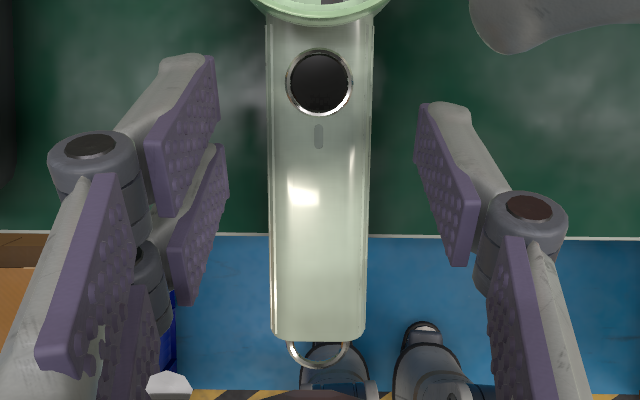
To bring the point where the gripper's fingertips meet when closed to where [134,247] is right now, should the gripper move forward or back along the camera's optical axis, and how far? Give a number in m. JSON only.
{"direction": "back", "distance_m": 0.038}

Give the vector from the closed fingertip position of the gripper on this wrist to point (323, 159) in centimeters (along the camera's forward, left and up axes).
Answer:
(2.7, -0.1, 0.3)

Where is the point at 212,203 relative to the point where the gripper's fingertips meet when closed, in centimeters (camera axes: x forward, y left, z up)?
(0.3, 2.8, -1.1)

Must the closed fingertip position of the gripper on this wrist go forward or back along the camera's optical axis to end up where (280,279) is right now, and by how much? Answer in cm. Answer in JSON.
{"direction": "forward", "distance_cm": 3.7}

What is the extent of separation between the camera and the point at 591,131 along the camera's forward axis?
191 millimetres

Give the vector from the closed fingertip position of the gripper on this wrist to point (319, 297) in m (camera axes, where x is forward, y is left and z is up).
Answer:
(0.038, 0.000, -0.042)

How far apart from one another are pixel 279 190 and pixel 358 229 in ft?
0.094

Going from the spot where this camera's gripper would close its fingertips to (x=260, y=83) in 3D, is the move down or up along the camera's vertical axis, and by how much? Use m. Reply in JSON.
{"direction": "up", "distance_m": 0.033}

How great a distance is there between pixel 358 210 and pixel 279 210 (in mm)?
25

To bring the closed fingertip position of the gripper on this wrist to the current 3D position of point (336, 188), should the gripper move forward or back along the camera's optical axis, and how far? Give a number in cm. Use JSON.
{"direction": "forward", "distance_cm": 2.9}

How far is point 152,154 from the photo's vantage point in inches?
3.79

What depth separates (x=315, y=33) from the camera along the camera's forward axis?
150 millimetres

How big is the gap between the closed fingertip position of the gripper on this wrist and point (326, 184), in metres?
0.029

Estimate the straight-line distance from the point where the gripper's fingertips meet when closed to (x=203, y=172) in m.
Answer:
0.031

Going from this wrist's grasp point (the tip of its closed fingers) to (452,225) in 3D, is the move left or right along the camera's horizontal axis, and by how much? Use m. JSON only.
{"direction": "right", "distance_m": 0.028}

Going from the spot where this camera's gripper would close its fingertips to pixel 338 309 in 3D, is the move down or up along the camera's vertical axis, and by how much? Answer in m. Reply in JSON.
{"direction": "down", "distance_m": 0.047}

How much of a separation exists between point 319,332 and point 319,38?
0.095 meters

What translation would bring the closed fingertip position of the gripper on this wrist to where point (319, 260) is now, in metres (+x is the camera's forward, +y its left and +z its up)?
(0.035, 0.000, -0.030)

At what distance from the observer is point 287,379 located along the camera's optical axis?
0.971 meters

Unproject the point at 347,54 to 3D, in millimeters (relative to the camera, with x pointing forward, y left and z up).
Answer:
(152, -8, 43)
